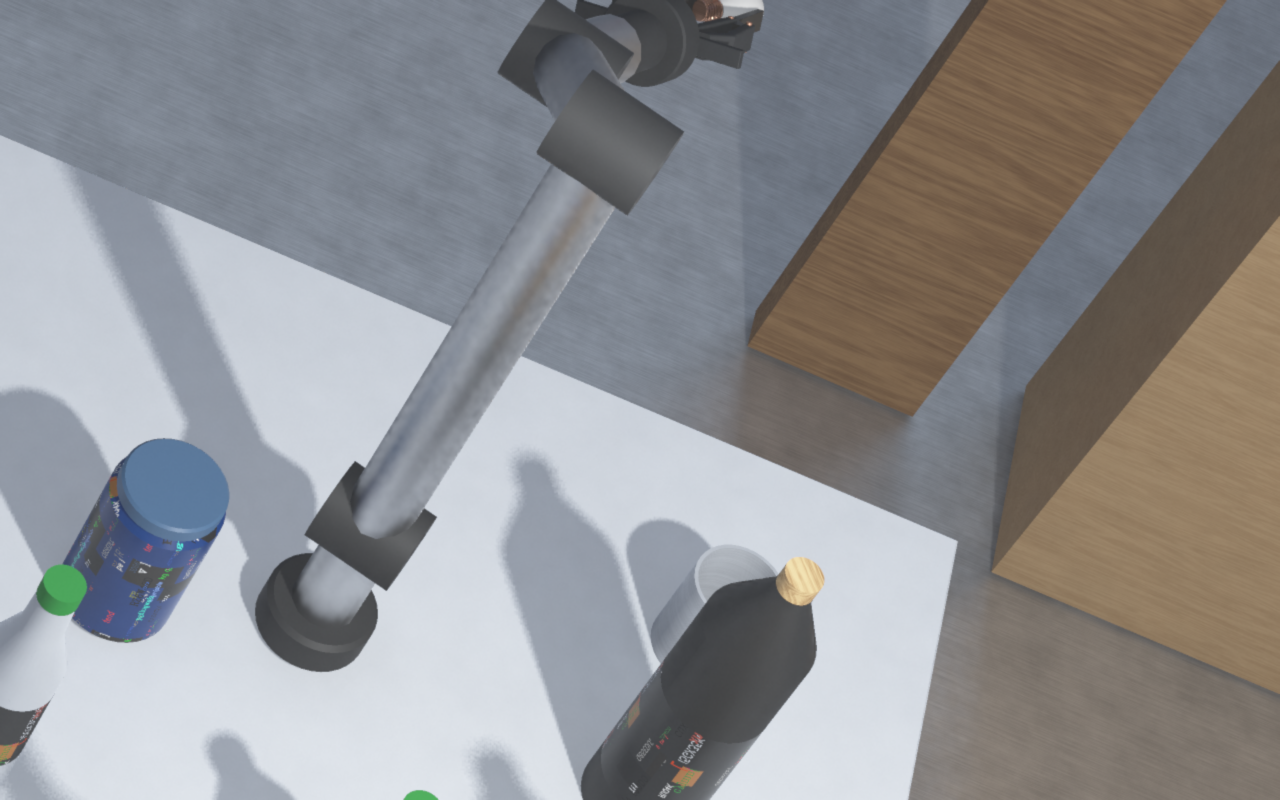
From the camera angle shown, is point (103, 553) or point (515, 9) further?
point (515, 9)

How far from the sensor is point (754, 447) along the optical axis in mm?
4987

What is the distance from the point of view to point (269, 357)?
12.484 feet

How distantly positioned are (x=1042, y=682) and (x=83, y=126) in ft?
3.594

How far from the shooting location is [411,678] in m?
3.684

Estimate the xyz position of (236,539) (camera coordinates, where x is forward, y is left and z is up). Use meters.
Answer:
(3.694, 0.299, -0.103)

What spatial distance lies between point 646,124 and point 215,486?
0.512 m

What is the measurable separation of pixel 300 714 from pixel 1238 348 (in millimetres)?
1373

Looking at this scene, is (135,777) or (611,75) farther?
(135,777)

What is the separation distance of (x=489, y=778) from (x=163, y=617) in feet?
0.890

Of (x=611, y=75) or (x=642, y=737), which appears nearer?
(x=611, y=75)

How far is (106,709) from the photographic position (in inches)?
140.27

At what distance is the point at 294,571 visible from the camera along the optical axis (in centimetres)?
365.3

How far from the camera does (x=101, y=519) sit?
11.553ft

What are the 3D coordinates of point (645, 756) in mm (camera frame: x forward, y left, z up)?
(3601, -4, -257)

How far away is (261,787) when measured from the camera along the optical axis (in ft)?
11.733

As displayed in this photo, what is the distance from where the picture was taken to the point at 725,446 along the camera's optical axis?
393.3 centimetres
